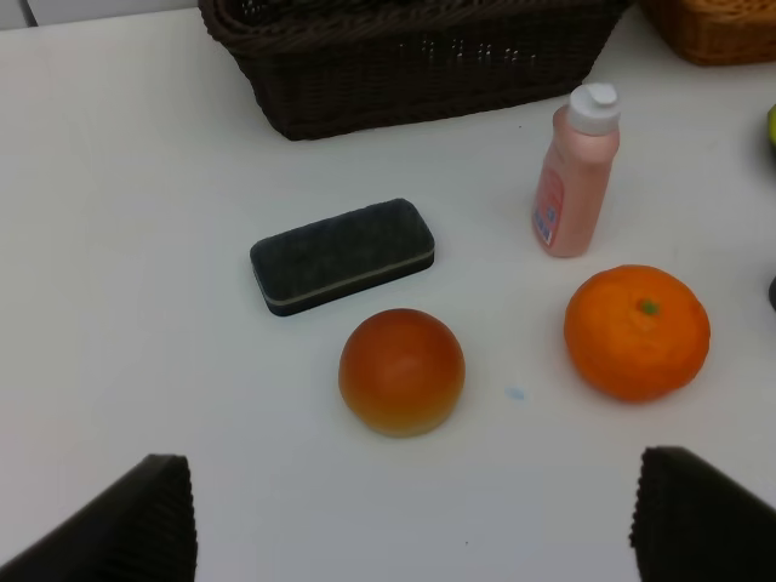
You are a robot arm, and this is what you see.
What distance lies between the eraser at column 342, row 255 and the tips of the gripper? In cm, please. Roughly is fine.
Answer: I'd put it at 30 cm.
